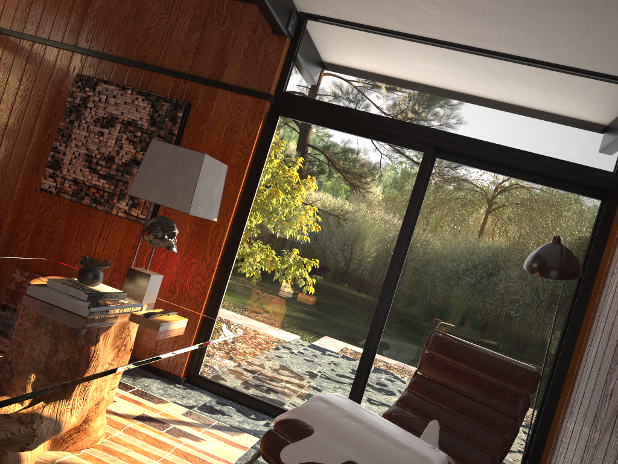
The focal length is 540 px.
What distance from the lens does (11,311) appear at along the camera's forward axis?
173 centimetres

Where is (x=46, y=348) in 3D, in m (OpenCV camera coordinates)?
(-0.73, 0.32, 1.49)

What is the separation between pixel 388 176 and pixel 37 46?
276cm

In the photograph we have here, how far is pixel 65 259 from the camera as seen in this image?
374cm

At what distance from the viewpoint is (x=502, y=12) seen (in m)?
2.81

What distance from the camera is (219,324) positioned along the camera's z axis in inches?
99.1

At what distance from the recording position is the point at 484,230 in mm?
3257

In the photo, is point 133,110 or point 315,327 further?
point 133,110

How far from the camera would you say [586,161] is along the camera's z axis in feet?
10.2

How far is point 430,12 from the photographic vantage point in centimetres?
305

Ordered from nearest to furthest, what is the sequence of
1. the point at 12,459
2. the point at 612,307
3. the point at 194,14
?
the point at 12,459 < the point at 612,307 < the point at 194,14

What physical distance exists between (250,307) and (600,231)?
2.15 meters

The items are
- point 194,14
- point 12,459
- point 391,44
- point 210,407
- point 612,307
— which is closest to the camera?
point 12,459

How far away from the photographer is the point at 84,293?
199 cm

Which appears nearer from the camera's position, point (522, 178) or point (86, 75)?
point (522, 178)

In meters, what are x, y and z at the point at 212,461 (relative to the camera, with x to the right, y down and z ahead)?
(-0.45, 1.08, 2.51)

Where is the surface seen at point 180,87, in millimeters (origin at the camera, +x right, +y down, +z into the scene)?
(-875, -982, 3651)

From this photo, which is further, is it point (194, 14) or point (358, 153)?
point (194, 14)

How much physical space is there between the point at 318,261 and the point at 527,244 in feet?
4.16

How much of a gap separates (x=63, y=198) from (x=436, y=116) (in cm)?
261

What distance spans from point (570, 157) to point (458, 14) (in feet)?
3.48

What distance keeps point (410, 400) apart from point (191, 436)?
1135mm

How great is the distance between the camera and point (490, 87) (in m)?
3.27
